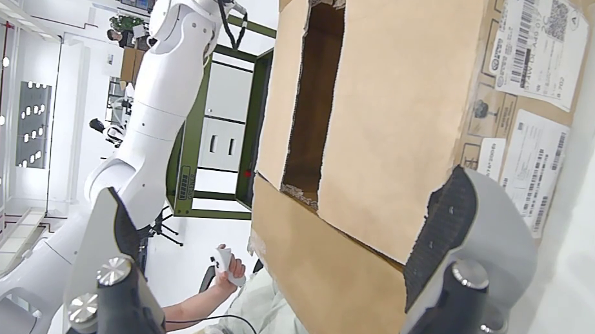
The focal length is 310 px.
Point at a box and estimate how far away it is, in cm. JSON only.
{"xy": [387, 87], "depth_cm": 23.6}
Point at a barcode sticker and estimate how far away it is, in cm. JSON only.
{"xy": [539, 47], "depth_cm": 20.9}
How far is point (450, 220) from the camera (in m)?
0.092
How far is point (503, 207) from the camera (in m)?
0.086
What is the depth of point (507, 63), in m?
0.197
